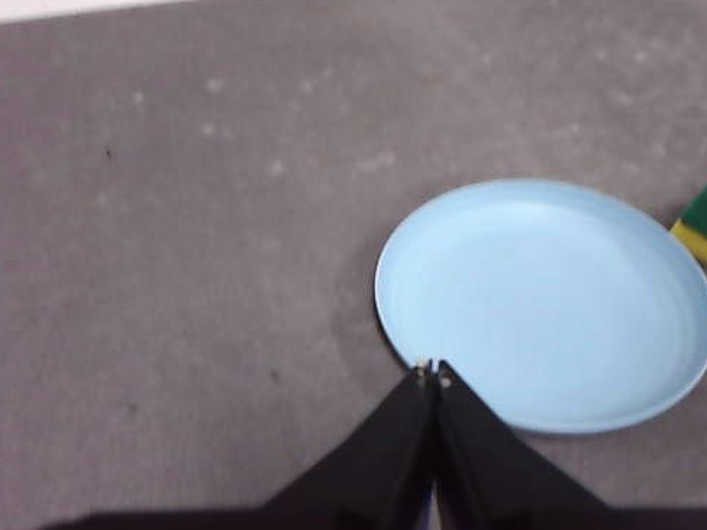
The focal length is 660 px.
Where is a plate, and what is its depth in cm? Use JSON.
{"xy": [571, 310], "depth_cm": 41.4}
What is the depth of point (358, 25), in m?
0.695
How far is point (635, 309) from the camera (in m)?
0.415
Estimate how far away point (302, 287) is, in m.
0.423
